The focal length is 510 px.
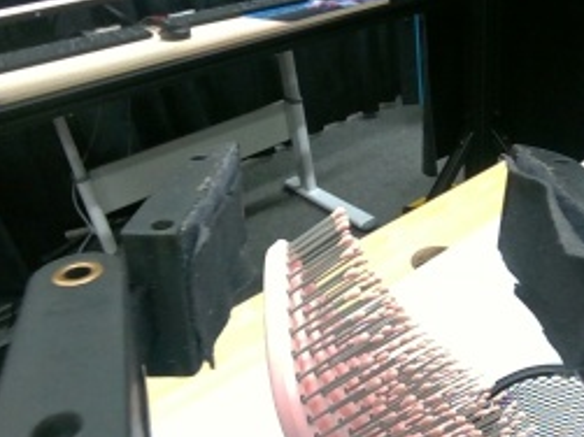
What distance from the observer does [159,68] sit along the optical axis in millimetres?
995

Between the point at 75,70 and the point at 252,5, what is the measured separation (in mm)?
602

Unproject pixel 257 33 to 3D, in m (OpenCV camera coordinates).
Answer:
(-0.077, -0.423, 1.152)

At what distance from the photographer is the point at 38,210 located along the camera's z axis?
1.799 m

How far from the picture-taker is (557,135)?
4.364 feet

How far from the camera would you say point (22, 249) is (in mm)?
1811

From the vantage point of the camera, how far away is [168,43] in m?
1.235

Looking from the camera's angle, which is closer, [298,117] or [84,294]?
[84,294]

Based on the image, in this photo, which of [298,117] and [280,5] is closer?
[280,5]

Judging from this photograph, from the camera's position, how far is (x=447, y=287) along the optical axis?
1.389 feet

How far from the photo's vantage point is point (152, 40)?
1.290 metres

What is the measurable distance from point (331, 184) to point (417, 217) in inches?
58.73

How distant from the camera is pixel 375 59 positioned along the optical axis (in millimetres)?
2482

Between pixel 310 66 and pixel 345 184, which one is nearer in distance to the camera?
pixel 345 184

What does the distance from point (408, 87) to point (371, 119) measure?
261mm

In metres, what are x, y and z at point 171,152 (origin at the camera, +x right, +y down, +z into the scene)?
(-0.391, -0.219, 1.696)

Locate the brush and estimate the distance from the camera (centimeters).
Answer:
(359, 377), 11.0 centimeters

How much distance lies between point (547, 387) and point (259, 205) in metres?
1.808
